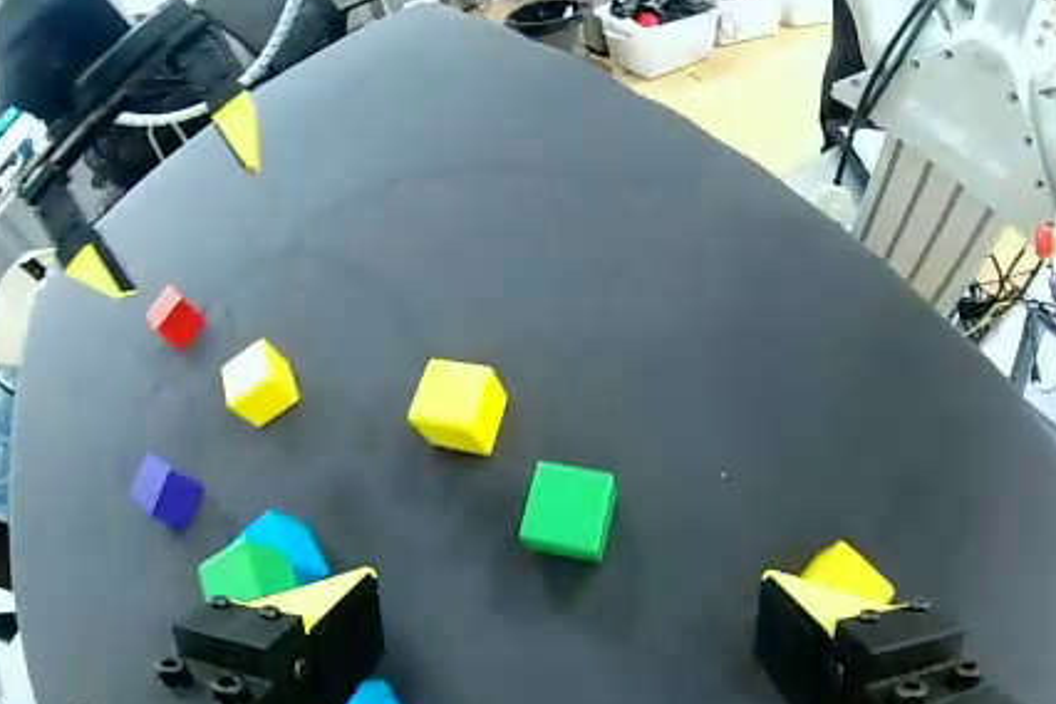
[request] To reach the yellow cube at 259,378, does the green cube at 568,514 need to go left or right, judging by the image?
[reply] left
[request] Which horizontal direction does the small purple cube at 159,489 take toward the green cube at 568,514 in this image, right or left?
[reply] right
[request] Is the green cube at 568,514 narrow enough to fit in the gripper, which opens to 6.9 centimetres? (Y/N)
[reply] Y
